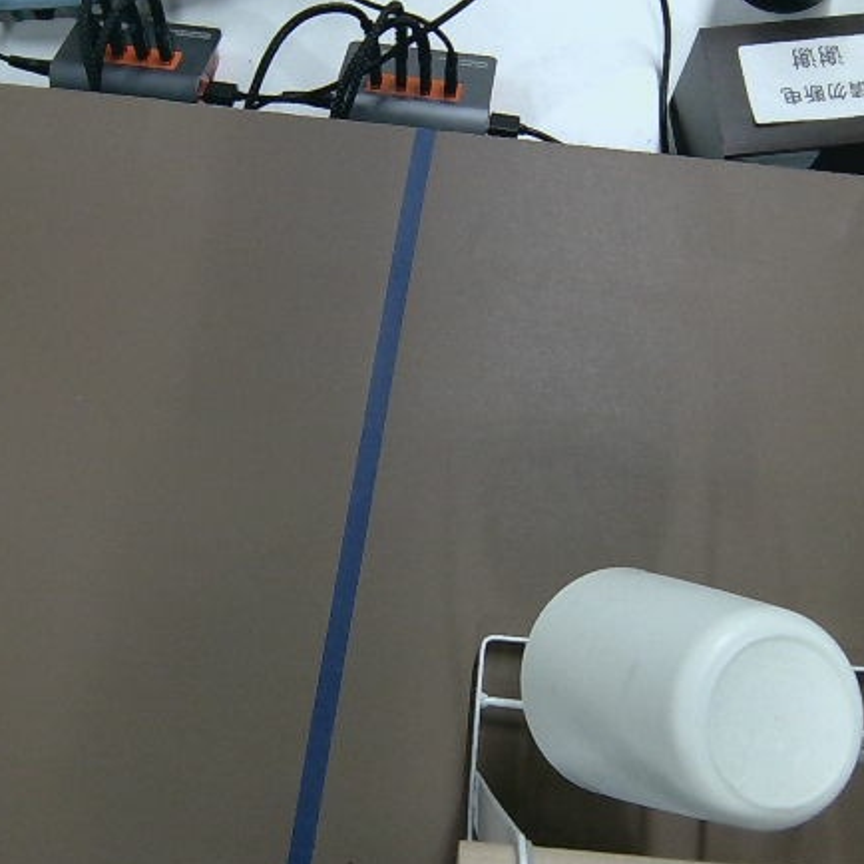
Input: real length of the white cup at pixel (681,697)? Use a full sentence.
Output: Taking its longest dimension, the white cup at pixel (681,697) measures about 0.10m.
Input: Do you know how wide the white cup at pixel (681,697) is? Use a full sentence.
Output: The white cup at pixel (681,697) measures 0.06m across.
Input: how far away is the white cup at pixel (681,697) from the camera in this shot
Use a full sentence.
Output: From the look of it, the white cup at pixel (681,697) is 0.24m from the camera.
